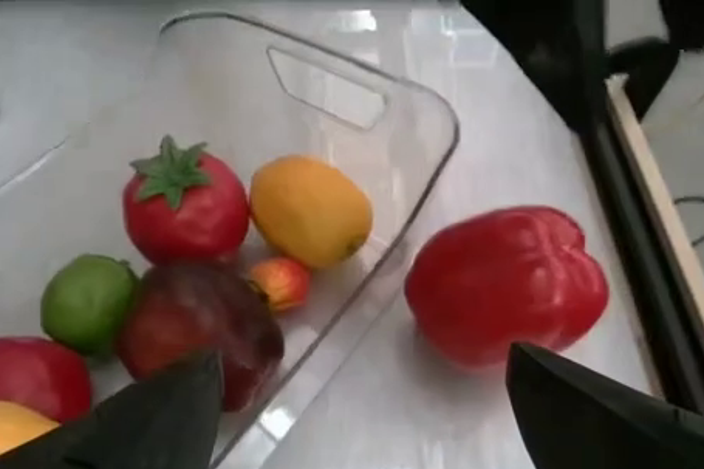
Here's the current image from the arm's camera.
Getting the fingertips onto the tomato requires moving 8 cm to the left, 0 cm up and 15 cm forward.
